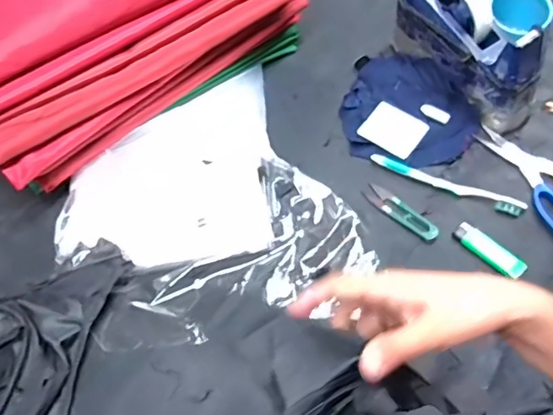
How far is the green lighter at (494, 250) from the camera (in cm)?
54.3
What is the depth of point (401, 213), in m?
0.57
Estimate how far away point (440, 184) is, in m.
0.58
